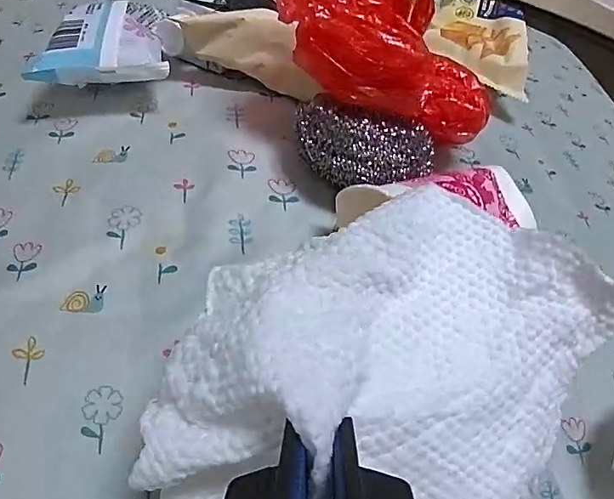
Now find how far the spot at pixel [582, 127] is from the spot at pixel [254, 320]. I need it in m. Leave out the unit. 0.40
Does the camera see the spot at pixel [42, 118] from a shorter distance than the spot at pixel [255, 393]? No.
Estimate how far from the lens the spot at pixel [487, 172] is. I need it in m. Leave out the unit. 0.25
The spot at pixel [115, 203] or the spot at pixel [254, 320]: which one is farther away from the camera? spot at pixel [115, 203]
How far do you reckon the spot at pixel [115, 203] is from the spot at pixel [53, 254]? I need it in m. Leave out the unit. 0.04
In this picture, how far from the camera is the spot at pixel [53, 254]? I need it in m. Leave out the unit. 0.23
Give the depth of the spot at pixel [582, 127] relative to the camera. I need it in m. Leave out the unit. 0.41
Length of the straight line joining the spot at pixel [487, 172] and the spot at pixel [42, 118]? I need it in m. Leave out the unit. 0.26
